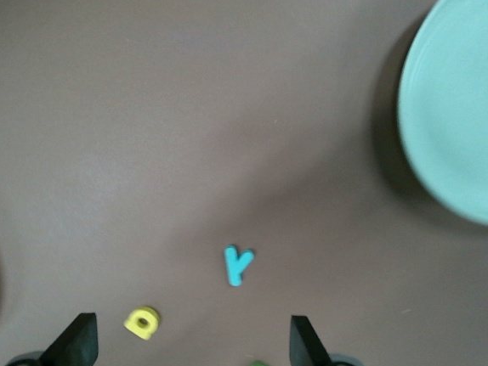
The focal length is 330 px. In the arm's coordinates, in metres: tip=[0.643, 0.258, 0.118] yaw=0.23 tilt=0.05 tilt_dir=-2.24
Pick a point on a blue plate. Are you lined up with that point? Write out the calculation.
Blue plate: at (443, 87)
Going straight down, the gripper lands at: (210, 251)
Error right in the image ≈ 0.183 m
Error up in the image ≈ 0.132 m
Image right, in the arm's axes = (cos(yaw), sin(yaw)) = (cos(0.23), sin(0.23)) = (0.974, 0.228)
Image up, in the arm's axes = (-sin(yaw), cos(yaw)) = (-0.228, 0.974)
Move = error right × image right + error up × image up = 0.183 × (0.974, 0.228) + 0.132 × (-0.228, 0.974) = (0.148, 0.170) m
New position = tip + move = (0.643, 0.258) + (0.148, 0.170) = (0.791, 0.428) m
Length of the move = √(0.148² + 0.170²) = 0.225 m
Lined up (within 0.02 m)? 0.225 ≥ 0.02, so no
